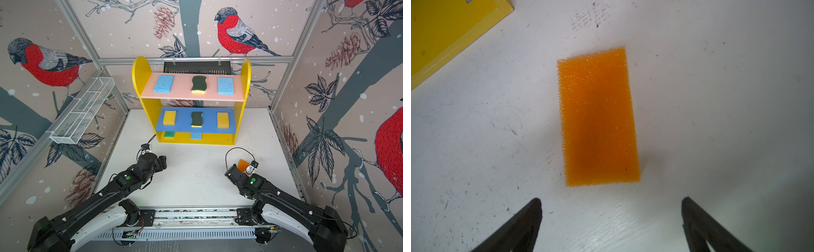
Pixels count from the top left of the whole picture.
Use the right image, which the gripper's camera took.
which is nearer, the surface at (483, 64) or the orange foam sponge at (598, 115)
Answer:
The orange foam sponge at (598, 115)
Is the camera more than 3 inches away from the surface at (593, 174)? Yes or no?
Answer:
Yes
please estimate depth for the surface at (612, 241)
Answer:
13.7 centimeters
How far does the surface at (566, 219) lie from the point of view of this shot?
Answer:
14.7 centimeters
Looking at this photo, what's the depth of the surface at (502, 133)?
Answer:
16.7 centimeters
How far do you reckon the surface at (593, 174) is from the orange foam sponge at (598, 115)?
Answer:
4.9 centimeters
